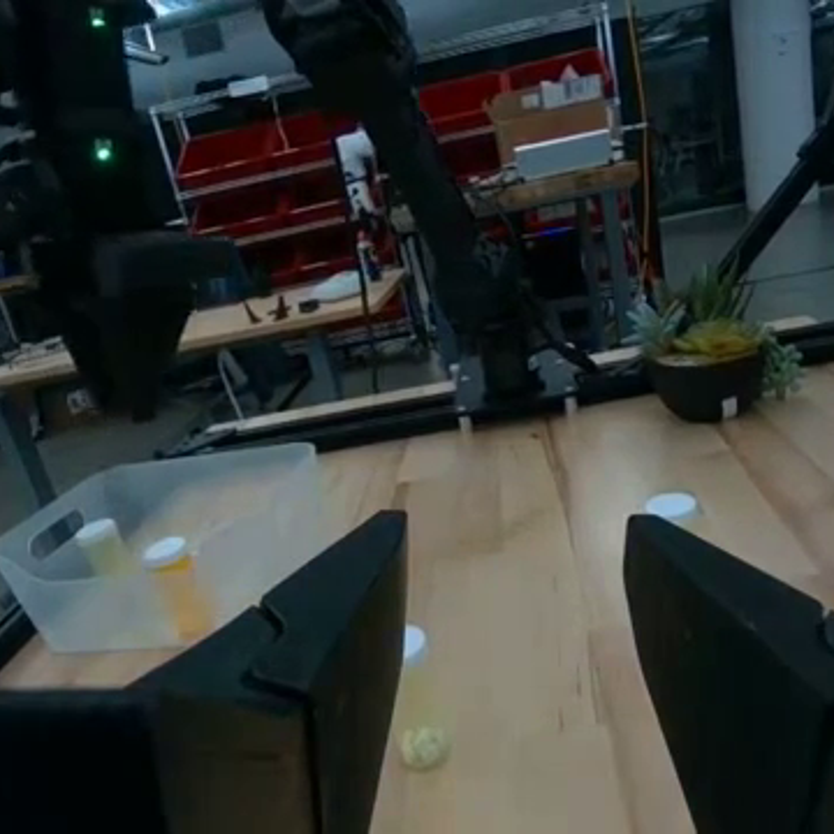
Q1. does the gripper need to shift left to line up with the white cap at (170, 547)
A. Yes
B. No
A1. A

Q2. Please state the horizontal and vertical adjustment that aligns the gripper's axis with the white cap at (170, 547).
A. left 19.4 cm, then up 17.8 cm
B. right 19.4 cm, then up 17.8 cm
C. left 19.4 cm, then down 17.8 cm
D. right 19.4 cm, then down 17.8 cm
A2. C

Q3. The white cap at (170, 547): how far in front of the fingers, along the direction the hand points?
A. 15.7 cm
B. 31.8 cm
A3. B

